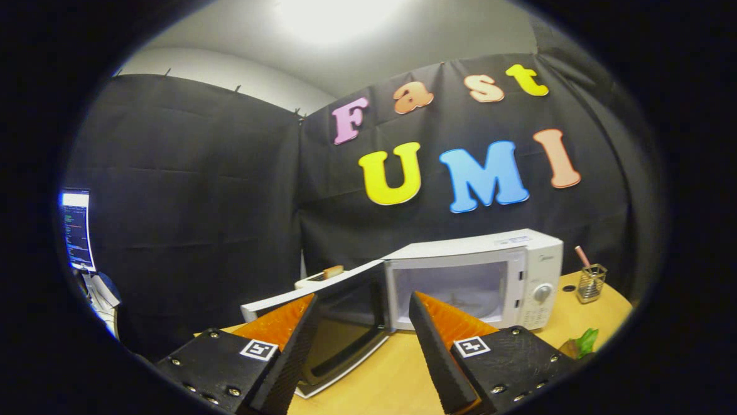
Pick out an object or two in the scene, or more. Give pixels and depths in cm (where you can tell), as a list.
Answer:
- white microwave (525, 277): 28.4 cm
- lit screen (77, 230)
- small wire holder (591, 283)
- wooden table (397, 377)

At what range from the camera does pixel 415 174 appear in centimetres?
87.4

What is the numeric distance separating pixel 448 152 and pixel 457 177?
130mm

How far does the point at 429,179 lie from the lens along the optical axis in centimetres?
84.0

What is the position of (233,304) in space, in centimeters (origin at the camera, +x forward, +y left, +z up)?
(71.8, 64.7, -52.5)

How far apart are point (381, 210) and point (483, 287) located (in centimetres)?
59.4

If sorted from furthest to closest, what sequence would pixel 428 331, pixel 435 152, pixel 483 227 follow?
pixel 435 152 → pixel 483 227 → pixel 428 331

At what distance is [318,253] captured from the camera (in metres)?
1.091

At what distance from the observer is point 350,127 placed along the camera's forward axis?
3.569 ft

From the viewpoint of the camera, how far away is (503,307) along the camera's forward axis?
12.62 inches

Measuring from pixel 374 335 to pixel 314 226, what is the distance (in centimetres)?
84.0

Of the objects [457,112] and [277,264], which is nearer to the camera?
[457,112]

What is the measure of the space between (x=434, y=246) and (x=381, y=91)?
3.325ft

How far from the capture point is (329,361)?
246 millimetres

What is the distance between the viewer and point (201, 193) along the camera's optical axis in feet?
2.323

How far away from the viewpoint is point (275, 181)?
106.4 centimetres

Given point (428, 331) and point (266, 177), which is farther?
point (266, 177)

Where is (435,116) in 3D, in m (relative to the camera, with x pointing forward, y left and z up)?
(0.840, -0.315, 0.491)
